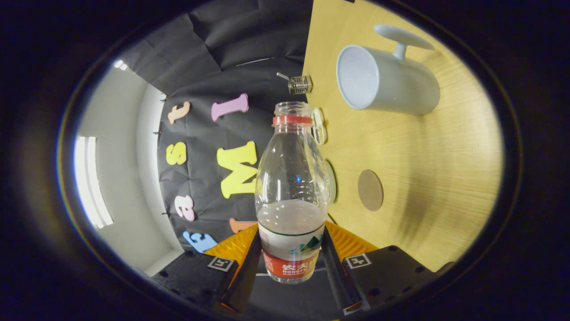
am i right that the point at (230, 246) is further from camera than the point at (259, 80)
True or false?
false

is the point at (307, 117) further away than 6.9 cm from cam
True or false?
true

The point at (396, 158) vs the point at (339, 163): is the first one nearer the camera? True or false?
true

